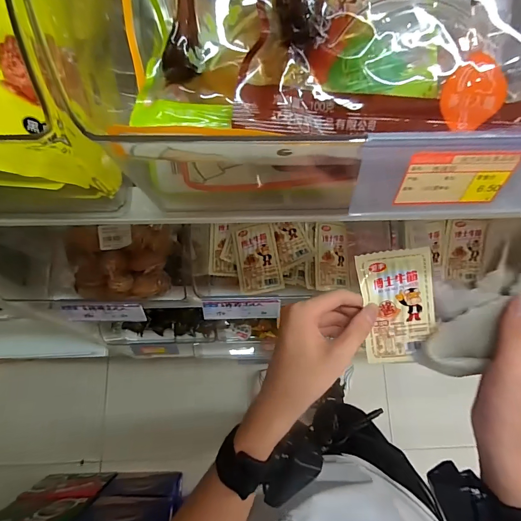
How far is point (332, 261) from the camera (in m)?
0.542
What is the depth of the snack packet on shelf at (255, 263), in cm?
53.0
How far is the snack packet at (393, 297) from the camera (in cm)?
33.9
